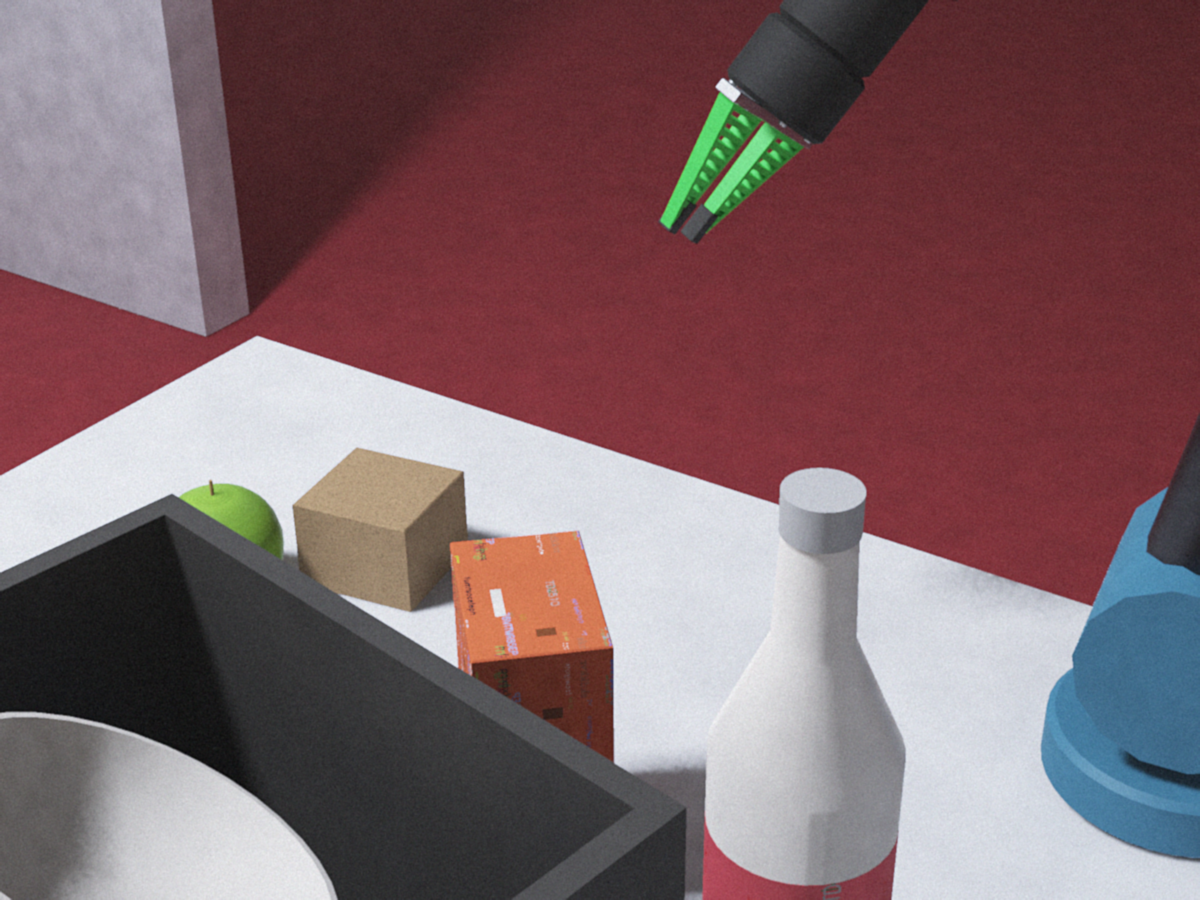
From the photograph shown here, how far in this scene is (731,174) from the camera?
0.921 metres

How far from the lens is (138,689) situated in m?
0.781

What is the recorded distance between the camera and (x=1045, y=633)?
104.7 cm

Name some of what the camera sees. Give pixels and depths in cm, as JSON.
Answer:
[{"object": "box", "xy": [381, 527], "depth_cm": 104.6}]

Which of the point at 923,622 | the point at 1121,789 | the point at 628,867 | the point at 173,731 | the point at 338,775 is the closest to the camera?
the point at 628,867

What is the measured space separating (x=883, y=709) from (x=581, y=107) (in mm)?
3363

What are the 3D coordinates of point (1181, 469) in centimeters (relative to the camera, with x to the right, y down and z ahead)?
(27.8, 0.9, 83.9)

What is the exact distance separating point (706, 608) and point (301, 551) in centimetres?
25.2

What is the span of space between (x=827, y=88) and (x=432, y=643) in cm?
40.3

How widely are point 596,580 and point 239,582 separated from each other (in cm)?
39.6

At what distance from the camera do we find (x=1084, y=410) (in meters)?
2.682

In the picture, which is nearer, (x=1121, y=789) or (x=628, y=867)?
(x=628, y=867)

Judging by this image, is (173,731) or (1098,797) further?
(1098,797)

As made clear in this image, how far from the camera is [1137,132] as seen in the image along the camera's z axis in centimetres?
373.5

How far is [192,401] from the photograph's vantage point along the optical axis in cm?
130.7

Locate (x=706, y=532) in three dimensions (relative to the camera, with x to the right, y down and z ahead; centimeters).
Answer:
(7.0, 5.4, 114.6)

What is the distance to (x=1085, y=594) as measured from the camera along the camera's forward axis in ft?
7.413

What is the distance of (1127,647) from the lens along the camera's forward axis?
847 millimetres
